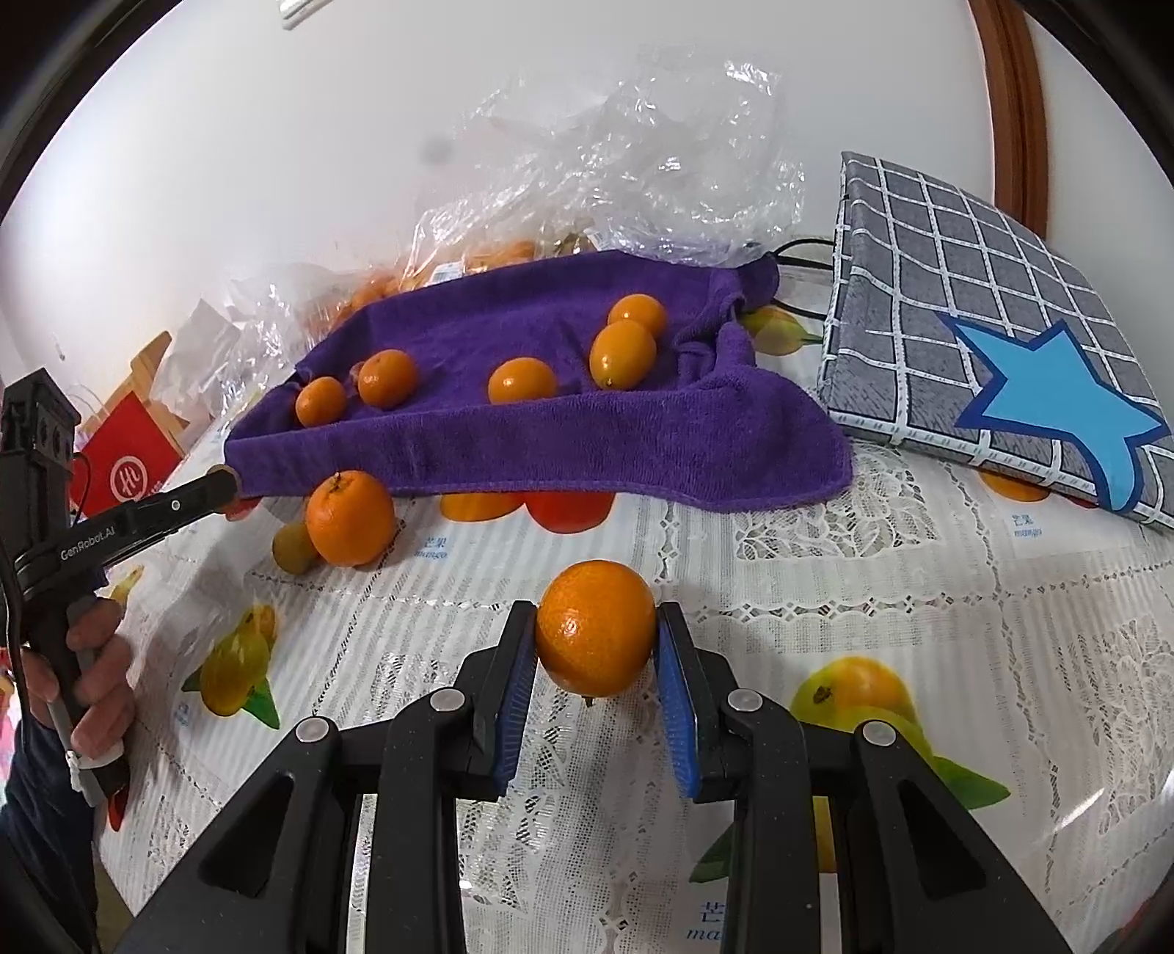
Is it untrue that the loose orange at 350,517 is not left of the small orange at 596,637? yes
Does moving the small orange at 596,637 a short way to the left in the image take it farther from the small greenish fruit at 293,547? no
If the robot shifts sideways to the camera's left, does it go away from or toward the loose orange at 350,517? toward
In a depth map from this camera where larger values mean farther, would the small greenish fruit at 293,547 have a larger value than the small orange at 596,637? yes
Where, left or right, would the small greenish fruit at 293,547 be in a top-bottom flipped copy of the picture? left
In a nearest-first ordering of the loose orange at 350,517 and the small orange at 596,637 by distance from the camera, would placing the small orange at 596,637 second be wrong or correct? wrong
